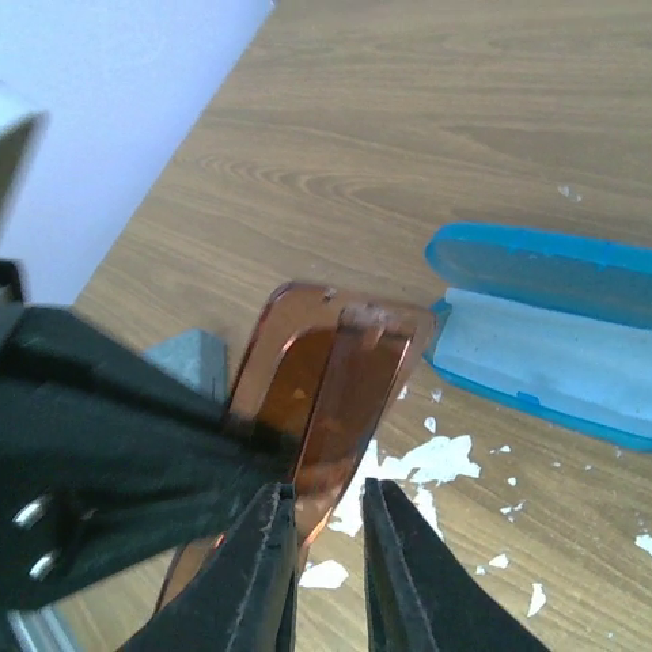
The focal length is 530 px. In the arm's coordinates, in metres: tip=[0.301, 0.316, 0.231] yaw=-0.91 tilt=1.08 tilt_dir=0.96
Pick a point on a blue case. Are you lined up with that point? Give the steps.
Blue case: at (598, 279)
Going straight down, the gripper lands at: (548, 595)
Error right in the picture: about 0.061 m
Error up in the picture: about 0.126 m
Picture right, in the arm's axes = (cos(yaw), sin(yaw)) = (cos(-0.91), sin(-0.91)) = (0.614, -0.790)
Picture up, in the arm's axes = (-sin(yaw), cos(yaw)) = (0.790, 0.614)
Move = error right * picture right + error up * picture up = 0.061 * (0.614, -0.790) + 0.126 * (0.790, 0.614) = (0.137, 0.029) m
Target = tip + move = (0.301, 0.316) + (0.137, 0.029) = (0.438, 0.345) m
Length of the move = sqrt(0.137^2 + 0.029^2) = 0.140 m
Lined up (within 0.02 m)? 0.140 >= 0.02, so no
